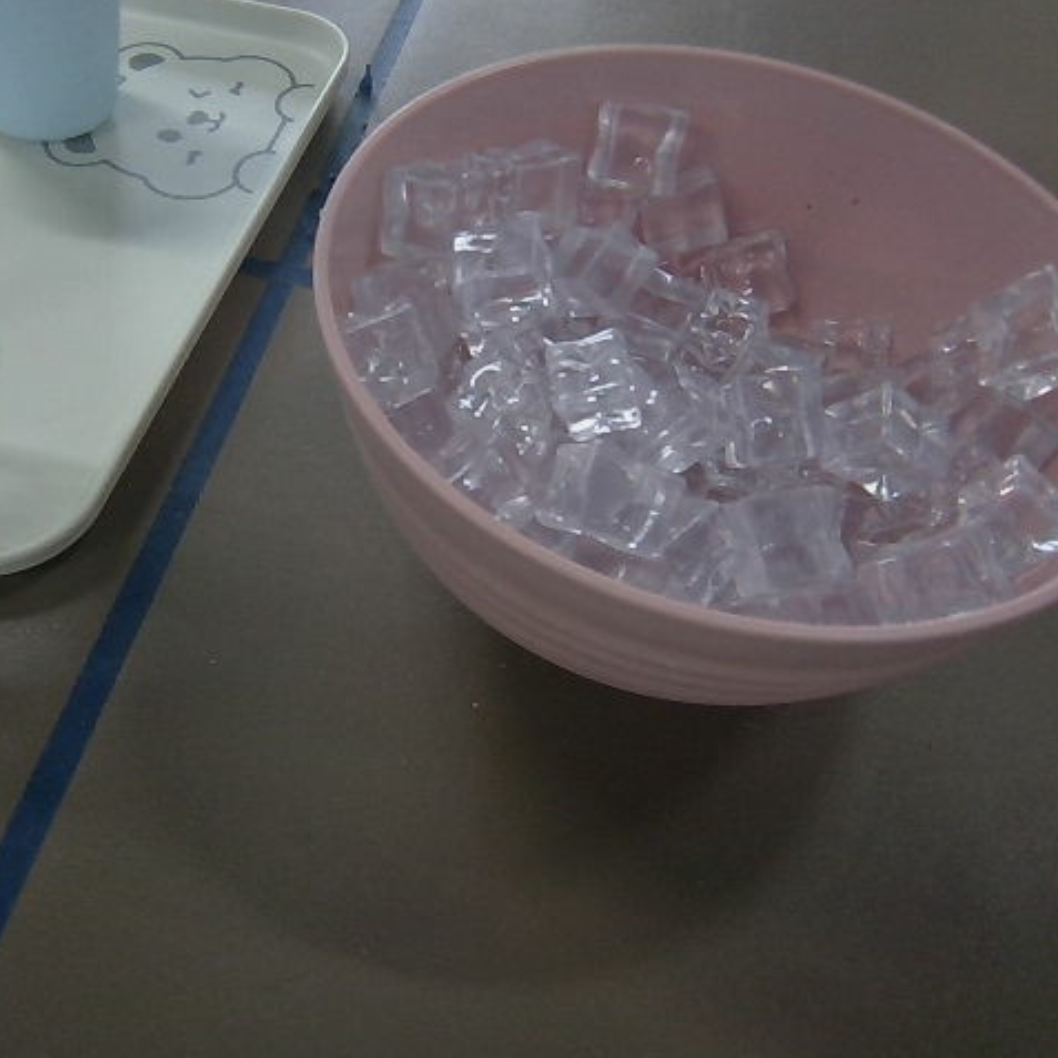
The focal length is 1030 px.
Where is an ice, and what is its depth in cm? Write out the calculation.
Pixel: (637, 136)
Endpoints: (627, 189), (645, 104)
Size in pixels = sqrt((645 - 627)**2 + (189 - 104)**2) = 87 px
Physical size ~ 2.5 cm
Depth = focal length * physical size / size in pixels = 1030 * 2.5 / 87 = 29.6 cm
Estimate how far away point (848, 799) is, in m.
0.273
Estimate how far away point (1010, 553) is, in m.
0.232
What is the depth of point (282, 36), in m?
0.463
